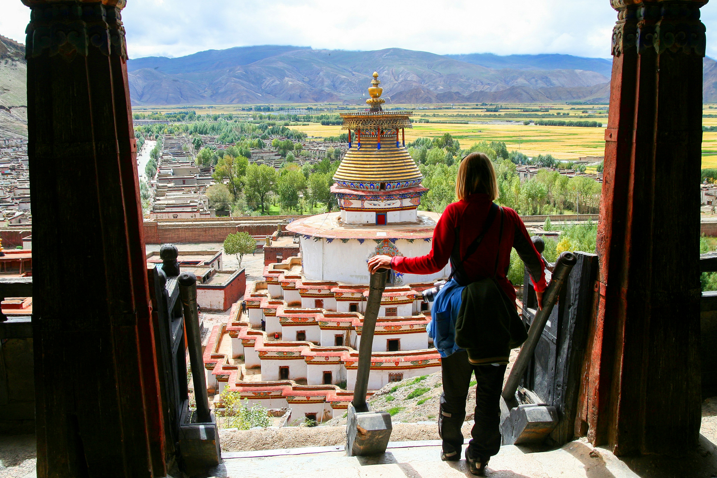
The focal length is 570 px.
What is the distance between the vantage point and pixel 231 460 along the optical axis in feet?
11.0

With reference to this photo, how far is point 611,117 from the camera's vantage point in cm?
314

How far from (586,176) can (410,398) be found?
4321 cm

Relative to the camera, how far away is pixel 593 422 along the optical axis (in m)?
3.22

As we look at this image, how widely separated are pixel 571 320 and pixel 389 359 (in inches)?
268

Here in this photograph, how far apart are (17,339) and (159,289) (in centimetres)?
151

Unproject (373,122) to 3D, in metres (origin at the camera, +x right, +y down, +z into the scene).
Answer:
(0.37, -2.87, 14.08)

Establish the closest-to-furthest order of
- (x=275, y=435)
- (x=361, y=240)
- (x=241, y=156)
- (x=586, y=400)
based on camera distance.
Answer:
1. (x=586, y=400)
2. (x=275, y=435)
3. (x=361, y=240)
4. (x=241, y=156)

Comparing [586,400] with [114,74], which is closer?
[114,74]

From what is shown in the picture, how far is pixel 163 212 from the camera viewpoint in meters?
35.7

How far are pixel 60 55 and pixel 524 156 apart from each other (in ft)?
253

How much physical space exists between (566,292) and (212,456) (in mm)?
2260

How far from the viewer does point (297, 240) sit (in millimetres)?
23406

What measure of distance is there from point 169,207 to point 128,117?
37.0m

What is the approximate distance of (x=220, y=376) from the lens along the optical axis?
1059cm

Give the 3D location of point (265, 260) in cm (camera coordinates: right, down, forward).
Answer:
(-358, 81, 2194)

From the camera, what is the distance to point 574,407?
11.1 feet

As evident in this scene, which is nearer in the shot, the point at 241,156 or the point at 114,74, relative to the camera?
the point at 114,74

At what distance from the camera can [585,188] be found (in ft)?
128

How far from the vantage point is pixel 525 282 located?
13.1ft

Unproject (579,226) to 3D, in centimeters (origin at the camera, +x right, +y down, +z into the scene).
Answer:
(912, -51, 2367)

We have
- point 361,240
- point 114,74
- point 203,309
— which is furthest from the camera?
point 203,309

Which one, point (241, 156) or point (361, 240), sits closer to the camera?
point (361, 240)
